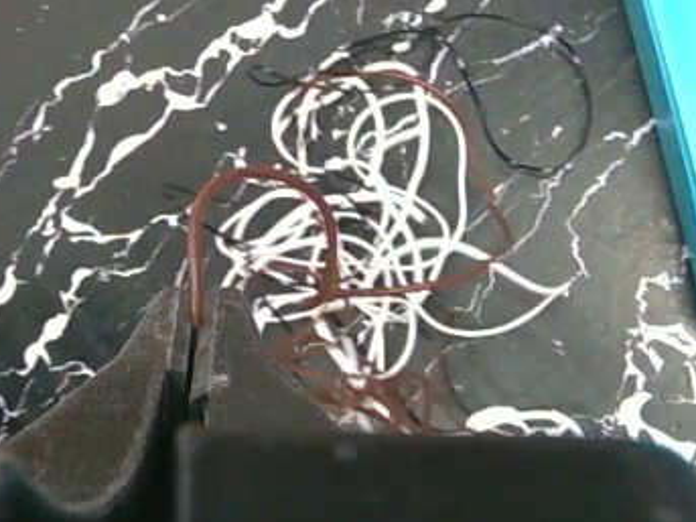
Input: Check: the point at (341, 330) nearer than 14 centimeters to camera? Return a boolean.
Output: False
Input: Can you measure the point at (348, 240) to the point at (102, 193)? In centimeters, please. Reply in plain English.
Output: 11.6 centimeters
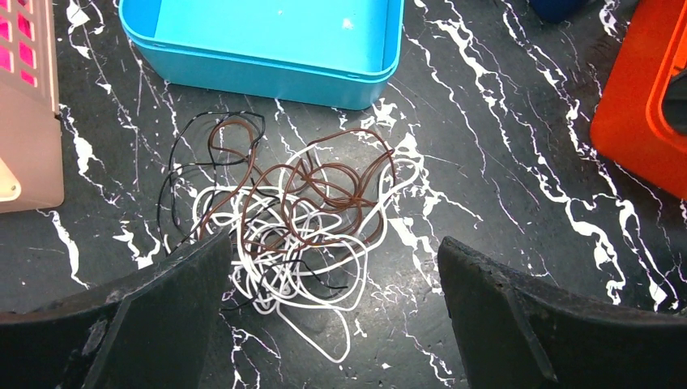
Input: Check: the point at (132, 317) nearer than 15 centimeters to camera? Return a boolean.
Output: True
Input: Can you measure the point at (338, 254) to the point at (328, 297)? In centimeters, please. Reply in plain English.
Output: 3.4 centimeters
